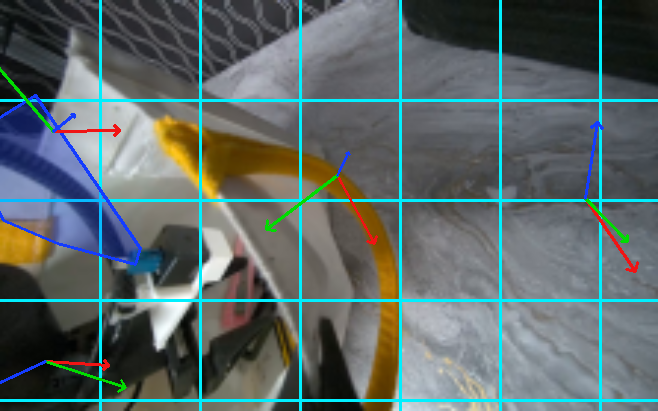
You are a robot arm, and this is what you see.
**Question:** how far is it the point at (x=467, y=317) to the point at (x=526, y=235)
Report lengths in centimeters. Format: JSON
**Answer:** {"answer_cm": 8}

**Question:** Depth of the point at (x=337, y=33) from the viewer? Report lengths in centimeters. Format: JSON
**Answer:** {"answer_cm": 36}

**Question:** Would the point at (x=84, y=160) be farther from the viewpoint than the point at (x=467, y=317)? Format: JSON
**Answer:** {"answer": false}

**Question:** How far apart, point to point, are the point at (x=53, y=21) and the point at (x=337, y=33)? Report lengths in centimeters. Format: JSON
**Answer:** {"answer_cm": 61}

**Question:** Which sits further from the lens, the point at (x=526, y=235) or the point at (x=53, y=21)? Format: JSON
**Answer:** {"answer": "point at (x=53, y=21)"}

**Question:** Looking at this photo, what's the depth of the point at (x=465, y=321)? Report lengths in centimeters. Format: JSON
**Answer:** {"answer_cm": 20}

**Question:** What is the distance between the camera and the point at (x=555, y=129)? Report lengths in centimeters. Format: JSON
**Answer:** {"answer_cm": 19}

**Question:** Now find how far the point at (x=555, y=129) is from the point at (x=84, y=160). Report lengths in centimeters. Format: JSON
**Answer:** {"answer_cm": 37}

